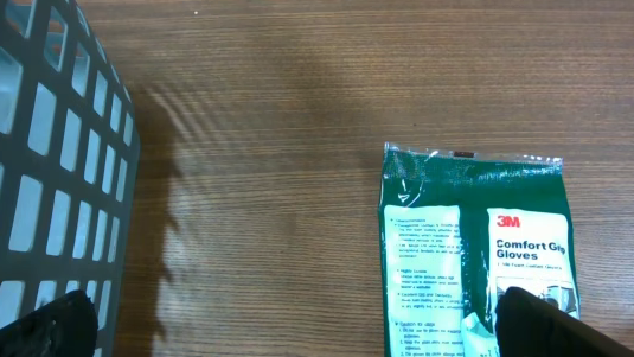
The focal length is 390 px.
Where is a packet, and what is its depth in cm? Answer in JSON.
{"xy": [474, 210], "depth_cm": 27.0}
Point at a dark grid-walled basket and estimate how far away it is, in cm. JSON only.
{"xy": [29, 145], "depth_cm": 14.3}
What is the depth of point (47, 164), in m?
0.15
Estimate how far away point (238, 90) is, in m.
0.31
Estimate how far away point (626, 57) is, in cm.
31.8
